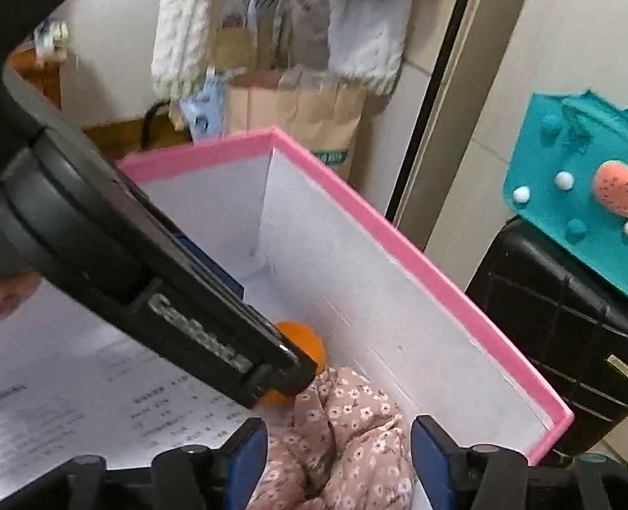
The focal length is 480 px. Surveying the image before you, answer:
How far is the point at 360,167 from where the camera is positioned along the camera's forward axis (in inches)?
53.33

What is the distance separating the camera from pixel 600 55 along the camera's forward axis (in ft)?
2.189

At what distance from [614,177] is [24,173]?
0.629m

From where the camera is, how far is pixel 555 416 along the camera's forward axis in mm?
163

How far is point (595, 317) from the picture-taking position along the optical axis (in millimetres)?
612

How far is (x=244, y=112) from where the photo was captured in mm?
1059

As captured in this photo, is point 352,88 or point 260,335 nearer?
point 260,335

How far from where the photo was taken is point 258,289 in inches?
12.28

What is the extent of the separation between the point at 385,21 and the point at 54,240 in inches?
43.76

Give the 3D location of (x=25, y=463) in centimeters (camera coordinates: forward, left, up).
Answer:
(20.4, 15.1, -10.1)

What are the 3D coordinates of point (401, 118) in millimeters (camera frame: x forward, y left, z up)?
(1191, -216, 347)

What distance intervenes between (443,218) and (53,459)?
3.154ft

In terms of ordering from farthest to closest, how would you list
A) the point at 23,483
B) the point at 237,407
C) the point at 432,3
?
the point at 432,3 → the point at 237,407 → the point at 23,483

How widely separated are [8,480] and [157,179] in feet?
0.566

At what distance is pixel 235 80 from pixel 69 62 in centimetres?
59.3

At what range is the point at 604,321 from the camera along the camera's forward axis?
604 millimetres

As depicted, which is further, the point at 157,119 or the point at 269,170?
the point at 157,119

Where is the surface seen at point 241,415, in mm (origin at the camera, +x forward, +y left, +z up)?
(253, 40, -86)

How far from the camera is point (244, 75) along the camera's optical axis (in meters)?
1.159

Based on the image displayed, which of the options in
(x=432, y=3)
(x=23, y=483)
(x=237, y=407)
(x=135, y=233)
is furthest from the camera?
(x=432, y=3)

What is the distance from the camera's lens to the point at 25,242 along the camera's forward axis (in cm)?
8.3

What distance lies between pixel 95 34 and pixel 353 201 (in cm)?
140.7

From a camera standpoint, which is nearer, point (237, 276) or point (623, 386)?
point (237, 276)
